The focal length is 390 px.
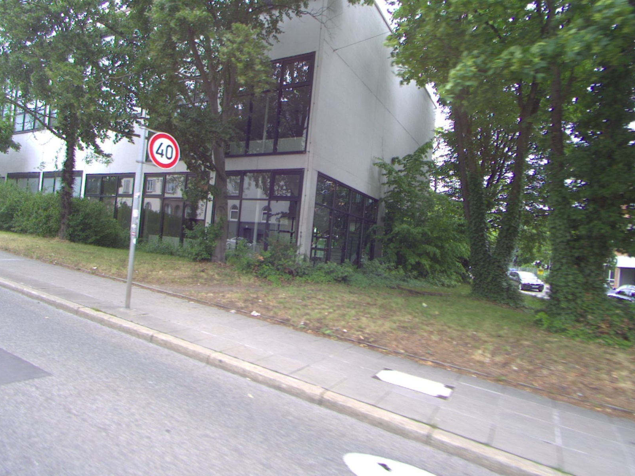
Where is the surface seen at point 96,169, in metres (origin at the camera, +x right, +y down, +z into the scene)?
(-11.57, -3.46, 19.99)

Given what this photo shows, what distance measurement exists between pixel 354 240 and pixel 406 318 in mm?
12861

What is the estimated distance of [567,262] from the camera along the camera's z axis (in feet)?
26.0

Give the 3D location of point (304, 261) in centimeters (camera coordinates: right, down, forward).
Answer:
(-47, 81, 1357)

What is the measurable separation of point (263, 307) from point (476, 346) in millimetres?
3671

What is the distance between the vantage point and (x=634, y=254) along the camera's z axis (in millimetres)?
7150

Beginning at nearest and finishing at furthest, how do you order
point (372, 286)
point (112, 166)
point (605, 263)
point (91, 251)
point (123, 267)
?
point (605, 263) → point (123, 267) → point (372, 286) → point (91, 251) → point (112, 166)

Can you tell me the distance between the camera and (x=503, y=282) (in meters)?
12.5

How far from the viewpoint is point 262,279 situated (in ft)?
34.1

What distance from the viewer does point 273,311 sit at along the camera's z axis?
7213 millimetres

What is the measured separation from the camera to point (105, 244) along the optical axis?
16377 millimetres

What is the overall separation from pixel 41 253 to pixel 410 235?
46.8 feet

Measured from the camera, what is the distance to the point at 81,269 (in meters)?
9.82

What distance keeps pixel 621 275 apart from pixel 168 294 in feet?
159

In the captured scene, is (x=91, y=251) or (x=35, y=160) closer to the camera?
(x=91, y=251)

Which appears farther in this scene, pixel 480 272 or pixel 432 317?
pixel 480 272

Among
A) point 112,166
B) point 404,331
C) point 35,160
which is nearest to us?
point 404,331

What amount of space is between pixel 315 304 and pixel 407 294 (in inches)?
199

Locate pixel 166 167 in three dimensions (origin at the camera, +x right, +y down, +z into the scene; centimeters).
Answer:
(-262, -118, 669)

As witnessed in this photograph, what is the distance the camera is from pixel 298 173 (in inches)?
556

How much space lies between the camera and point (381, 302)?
870 cm

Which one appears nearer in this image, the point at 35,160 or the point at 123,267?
the point at 123,267

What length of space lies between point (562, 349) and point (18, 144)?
2869cm
